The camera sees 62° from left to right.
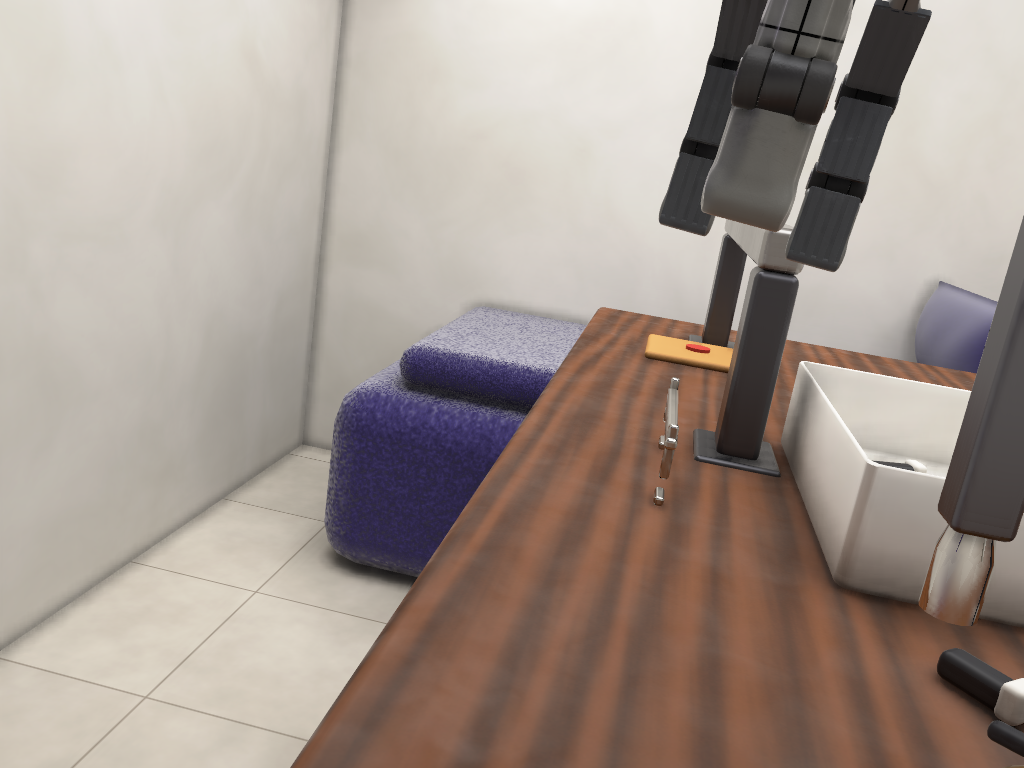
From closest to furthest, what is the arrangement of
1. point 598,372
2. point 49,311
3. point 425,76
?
point 598,372, point 49,311, point 425,76

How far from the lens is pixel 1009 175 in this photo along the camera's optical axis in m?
2.210

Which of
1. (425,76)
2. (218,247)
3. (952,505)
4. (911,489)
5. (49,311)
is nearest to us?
(952,505)

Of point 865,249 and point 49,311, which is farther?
point 865,249

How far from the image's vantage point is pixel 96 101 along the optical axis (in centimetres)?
151.4

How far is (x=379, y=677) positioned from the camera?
40.3 cm

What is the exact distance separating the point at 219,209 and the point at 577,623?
1758 mm

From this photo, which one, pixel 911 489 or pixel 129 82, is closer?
pixel 911 489

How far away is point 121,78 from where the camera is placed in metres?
1.567

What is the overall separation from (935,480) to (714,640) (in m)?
0.185

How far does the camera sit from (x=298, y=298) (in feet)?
8.274

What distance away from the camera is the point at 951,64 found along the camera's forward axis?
2179mm

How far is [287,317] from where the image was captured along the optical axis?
2472 mm

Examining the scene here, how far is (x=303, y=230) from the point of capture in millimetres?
2466

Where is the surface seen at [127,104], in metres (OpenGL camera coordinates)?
(-0.717, 0.521, -1.598)

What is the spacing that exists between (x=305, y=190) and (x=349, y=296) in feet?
1.159

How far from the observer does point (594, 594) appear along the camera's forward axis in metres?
0.514

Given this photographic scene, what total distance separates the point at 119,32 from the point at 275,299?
925mm

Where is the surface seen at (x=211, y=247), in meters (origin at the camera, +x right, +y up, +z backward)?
(-0.697, 0.317, -1.988)

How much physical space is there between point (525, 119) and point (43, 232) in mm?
1359

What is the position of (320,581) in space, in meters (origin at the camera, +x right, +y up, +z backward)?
(-0.435, -0.448, -1.946)

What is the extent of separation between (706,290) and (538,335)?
1.733 feet

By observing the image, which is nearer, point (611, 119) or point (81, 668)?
point (81, 668)
